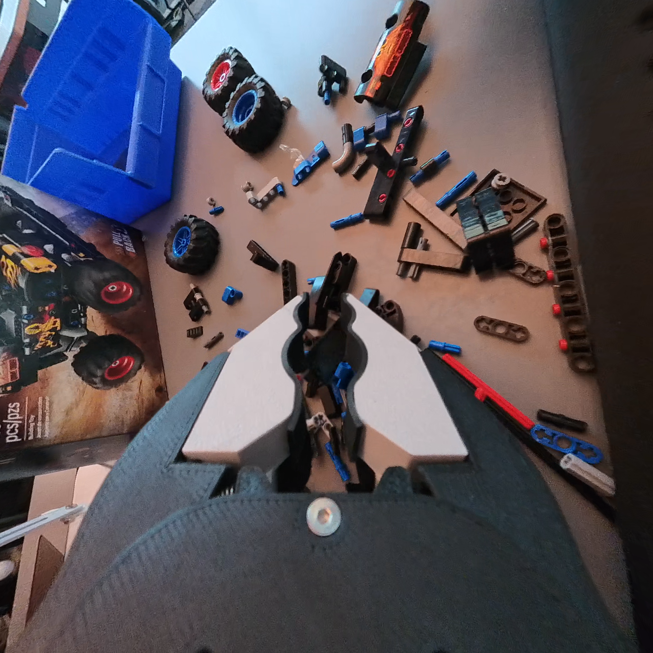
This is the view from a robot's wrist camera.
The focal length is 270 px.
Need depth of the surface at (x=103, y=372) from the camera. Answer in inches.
9.5in
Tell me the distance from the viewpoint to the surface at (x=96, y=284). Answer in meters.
0.275m
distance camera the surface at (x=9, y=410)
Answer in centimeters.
18.5cm
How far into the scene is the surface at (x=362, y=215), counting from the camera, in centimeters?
18.4cm
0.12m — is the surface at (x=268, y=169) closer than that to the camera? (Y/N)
N
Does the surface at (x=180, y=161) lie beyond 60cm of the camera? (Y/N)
N
